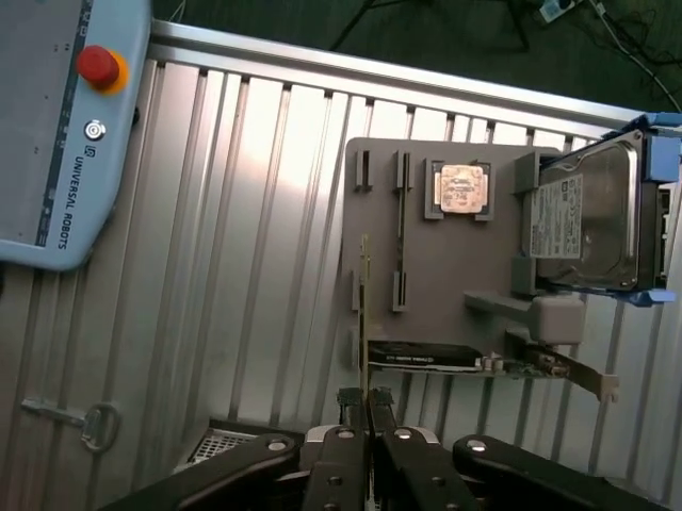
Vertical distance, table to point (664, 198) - 15.4 centimeters
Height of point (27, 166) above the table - 3.5 centimeters
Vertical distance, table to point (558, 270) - 7.5 centimeters
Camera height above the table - 40.0 centimeters
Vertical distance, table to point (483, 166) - 1.7 centimeters
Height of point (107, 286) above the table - 0.0 centimeters
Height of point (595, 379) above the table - 12.4 centimeters
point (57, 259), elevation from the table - 3.8 centimeters
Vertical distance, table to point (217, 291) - 0.0 centimeters
